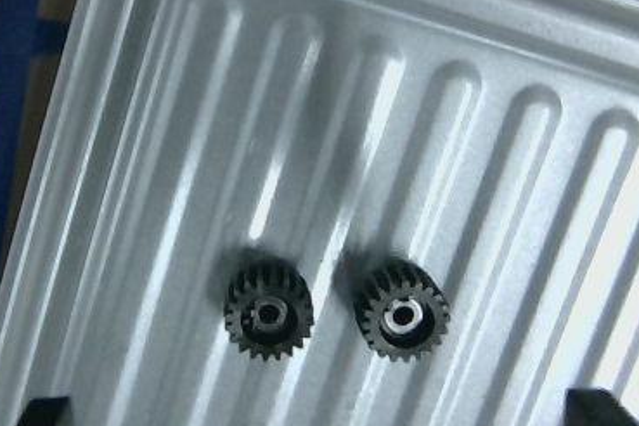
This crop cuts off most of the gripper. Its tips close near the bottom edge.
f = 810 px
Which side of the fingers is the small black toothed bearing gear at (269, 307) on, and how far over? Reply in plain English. Best guess: 0.8 centimeters to the left.
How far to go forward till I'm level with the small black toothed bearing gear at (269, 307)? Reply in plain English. About 3.7 centimeters, forward only.
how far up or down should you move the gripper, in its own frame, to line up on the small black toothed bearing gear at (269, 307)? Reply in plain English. Go 0.8 centimeters up.
